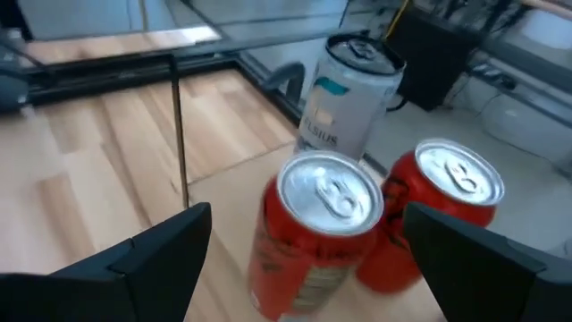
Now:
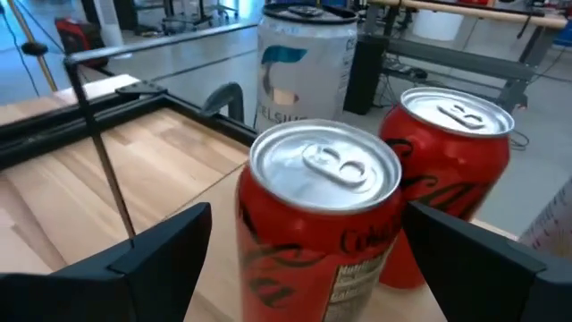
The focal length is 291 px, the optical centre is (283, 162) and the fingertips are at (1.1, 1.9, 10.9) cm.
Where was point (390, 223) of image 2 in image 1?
[357, 249]
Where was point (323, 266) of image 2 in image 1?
[302, 261]
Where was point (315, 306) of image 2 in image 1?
[293, 283]
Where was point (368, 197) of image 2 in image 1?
[347, 229]
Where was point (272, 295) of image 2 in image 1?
[268, 265]
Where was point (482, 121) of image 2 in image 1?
[476, 187]
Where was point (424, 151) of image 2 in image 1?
[416, 197]
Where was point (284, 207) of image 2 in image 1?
[287, 216]
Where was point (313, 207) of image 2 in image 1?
[306, 223]
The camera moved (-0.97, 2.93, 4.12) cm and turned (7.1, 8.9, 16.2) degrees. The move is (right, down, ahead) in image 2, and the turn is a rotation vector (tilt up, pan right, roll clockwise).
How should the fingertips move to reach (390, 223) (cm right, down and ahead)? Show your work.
Match in image 1: (357, 249)
Lens distortion: small
Corrected for the turn = (357, 249) rotated by (-7.1, -8.9, -16.2) degrees = (339, 267)
Parallax in x = 339 - 390 = -51 px
Pixels from centre = 339 - 283 = 56 px
Depth = (focal length * move right - pixels from centre * move ahead) / parallax = (291 * (-0.97) - 56 * 4.12) / (-51) = (-282.27 - 230.72) / (-51) = -512.99 / (-51) = 10.1 cm
Right of the camera = (x - centre x) * depth / focal length = (390 - 283) * 10.1 / 291 = 3.7 cm
Down from the camera = (y - centre y) * depth / focal length = (223 - 162) * 10.1 / 291 = 2.1 cm
Offset = (right, down, depth) - fingertips = (3.7, 2.1, 10.1) - (1.1, 1.9, 10.9) = (2.6, 0.2, -0.8) cm
If I closed now, would that point be between the fingertips? maybe
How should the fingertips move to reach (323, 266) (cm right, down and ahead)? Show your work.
Match in image 1: (302, 261)
Lens distortion: small
Corrected for the turn = (302, 261) rotated by (-7.1, -8.9, -16.2) degrees = (290, 299)
Parallax in x = 290 - 323 = -33 px
Pixels from centre = 290 - 283 = 7 px
Depth = (focal length * move right - pixels from centre * move ahead) / parallax = (291 * (-0.97) - 7 * 4.12) / (-33) = (-282.27 - 28.84) / (-33) = -311.11 / (-33) = 9.4 cm
Right of the camera = (x - centre x) * depth / focal length = (323 - 283) * 9.4 / 291 = 1.3 cm
Down from the camera = (y - centre y) * depth / focal length = (266 - 162) * 9.4 / 291 = 3.4 cm
Offset = (right, down, depth) - fingertips = (1.3, 3.4, 9.4) - (1.1, 1.9, 10.9) = (0.2, 1.5, -1.5) cm
If I closed now, would that point be between the fingertips? yes
